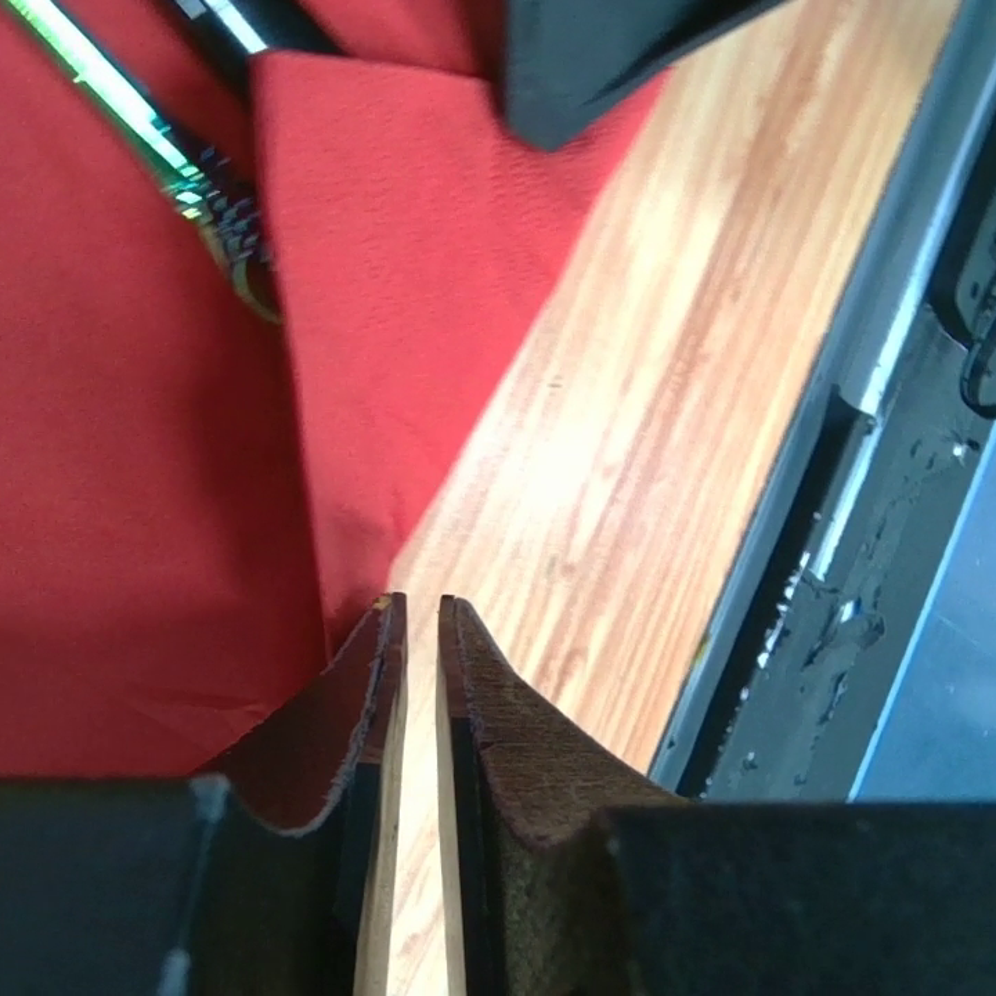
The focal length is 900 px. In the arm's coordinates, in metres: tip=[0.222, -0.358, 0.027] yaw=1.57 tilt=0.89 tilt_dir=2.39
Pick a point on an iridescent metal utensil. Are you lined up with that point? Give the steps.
Iridescent metal utensil: at (208, 195)
Going straight down, the gripper lands at: (361, 592)
Gap right in the picture ~ -0.028 m
Gap up in the picture ~ 0.067 m
Picture right, in the arm's axes = (cos(yaw), sin(yaw)) = (cos(1.57), sin(1.57)) = (0.001, 1.000)
Picture up, in the arm's axes = (-sin(yaw), cos(yaw)) = (-1.000, 0.001)
Move = gap right * picture right + gap up * picture up = -0.028 * (0.001, 1.000) + 0.067 * (-1.000, 0.001) = (-0.067, -0.028) m
Goal = tip + move = (0.222, -0.358) + (-0.067, -0.028) = (0.155, -0.386) m
Distance to move = sqrt((-0.067)**2 + (-0.028)**2) = 0.073 m
Lined up (within 0.02 m)? 0.073 >= 0.02, so no
